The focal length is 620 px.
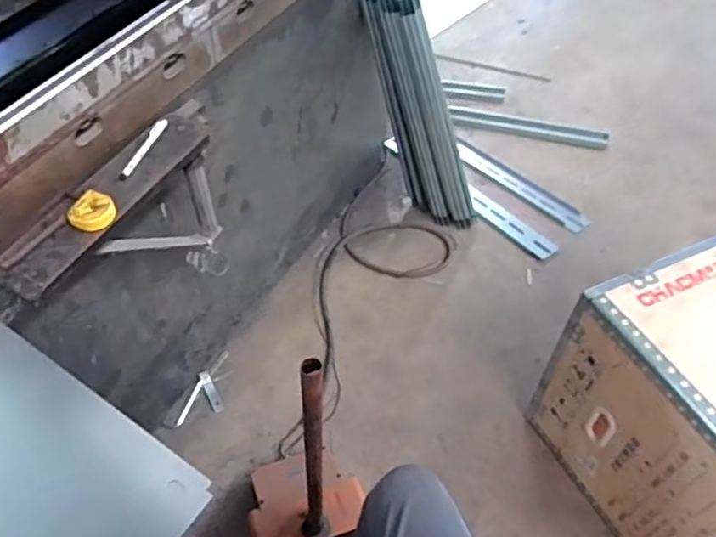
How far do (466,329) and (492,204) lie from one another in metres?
0.534

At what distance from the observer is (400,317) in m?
1.711

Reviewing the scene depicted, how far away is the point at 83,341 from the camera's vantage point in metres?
1.058

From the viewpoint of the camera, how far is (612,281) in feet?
3.761

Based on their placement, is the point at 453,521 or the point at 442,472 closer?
the point at 453,521

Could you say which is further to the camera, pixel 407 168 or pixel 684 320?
pixel 407 168

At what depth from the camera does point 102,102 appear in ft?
2.972

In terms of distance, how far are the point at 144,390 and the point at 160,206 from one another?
0.422m

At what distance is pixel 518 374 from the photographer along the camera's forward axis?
5.286 ft

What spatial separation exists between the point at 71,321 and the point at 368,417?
711mm

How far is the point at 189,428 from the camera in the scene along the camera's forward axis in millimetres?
1408

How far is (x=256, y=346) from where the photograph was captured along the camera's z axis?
1599 millimetres

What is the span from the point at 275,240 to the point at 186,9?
2.396 feet

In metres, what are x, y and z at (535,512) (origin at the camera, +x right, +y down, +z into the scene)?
(0.368, 0.513, 1.322)

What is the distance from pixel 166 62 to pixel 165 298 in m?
0.487

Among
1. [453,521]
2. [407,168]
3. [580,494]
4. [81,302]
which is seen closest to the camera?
[453,521]

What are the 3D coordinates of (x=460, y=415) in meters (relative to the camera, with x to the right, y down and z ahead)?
(0.240, 0.351, 1.487)

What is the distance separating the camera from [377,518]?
0.764m

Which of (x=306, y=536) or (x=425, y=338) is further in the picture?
(x=425, y=338)

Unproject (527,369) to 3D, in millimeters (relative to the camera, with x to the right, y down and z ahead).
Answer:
(428, 258, 1621)

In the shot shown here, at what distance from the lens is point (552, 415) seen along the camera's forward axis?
4.467ft

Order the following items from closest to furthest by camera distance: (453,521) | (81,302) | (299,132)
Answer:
(453,521)
(81,302)
(299,132)

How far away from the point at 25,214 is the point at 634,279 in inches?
40.48
